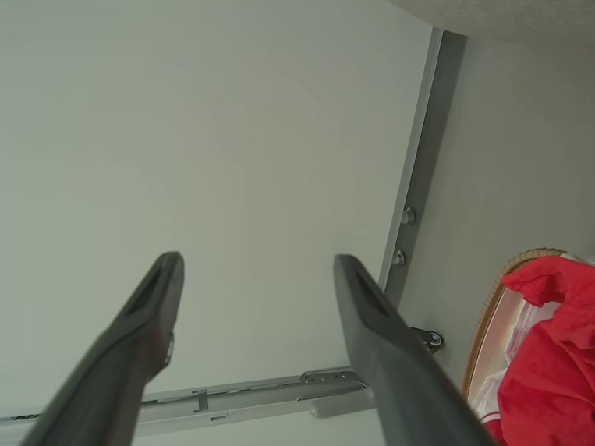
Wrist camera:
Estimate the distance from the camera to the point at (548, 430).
371 millimetres

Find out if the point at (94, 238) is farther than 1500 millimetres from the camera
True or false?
false

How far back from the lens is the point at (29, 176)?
552 millimetres

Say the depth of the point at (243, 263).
747 millimetres

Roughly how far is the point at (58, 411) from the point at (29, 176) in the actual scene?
634 millimetres

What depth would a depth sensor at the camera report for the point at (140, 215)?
640 millimetres

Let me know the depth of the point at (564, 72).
518 millimetres

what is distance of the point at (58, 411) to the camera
58 millimetres

